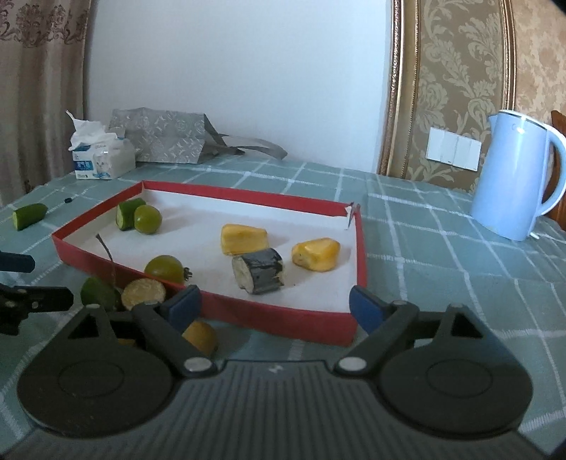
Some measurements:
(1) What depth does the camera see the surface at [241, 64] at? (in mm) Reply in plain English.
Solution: The estimated depth of the surface at [241, 64] from the camera is 724 mm.
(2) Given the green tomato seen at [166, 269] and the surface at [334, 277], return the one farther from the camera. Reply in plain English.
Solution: In terms of distance to the camera, between the green tomato seen at [166, 269] and the surface at [334, 277] the larger belongs to the surface at [334, 277].
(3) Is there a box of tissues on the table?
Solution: Yes, there is.
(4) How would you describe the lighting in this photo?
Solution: The scene is brightly and fairly evenly lit.
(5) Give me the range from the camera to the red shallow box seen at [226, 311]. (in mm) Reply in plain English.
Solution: The red shallow box seen at [226, 311] sits 178 mm from the camera.
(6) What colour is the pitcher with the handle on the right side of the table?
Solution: Light blue
